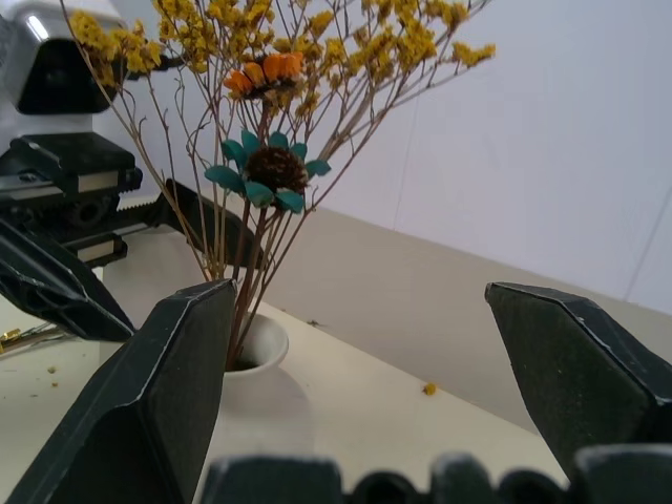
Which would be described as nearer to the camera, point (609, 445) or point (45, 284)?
point (609, 445)

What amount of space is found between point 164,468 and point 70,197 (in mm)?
139

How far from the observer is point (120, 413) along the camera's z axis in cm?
5.7

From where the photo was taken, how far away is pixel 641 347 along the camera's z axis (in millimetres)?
65

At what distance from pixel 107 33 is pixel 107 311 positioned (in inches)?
4.41

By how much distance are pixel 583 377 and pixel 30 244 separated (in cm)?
15.3

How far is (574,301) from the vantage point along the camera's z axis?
2.98 inches

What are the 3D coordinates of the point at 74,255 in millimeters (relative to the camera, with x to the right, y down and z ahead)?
(-84, 1, 134)

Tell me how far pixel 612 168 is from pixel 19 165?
0.624 m

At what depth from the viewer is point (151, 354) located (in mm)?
64

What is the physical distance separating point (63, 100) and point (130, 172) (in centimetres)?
3.7

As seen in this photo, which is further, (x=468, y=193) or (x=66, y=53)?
(x=468, y=193)

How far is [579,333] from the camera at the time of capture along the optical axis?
0.231ft

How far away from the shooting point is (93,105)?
180 mm

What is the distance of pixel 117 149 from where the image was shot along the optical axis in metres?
0.181

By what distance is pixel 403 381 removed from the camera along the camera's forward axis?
40.6 centimetres

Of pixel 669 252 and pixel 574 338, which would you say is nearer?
pixel 574 338

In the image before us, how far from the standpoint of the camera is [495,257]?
0.645 m

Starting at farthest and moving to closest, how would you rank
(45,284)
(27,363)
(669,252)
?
(669,252), (27,363), (45,284)

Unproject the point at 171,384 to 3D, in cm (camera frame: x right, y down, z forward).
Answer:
(-2.5, 2.1, 6.4)

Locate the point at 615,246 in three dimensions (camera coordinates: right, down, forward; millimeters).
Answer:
(383, -8, 550)

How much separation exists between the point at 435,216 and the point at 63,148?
592 mm

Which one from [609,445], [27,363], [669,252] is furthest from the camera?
[669,252]
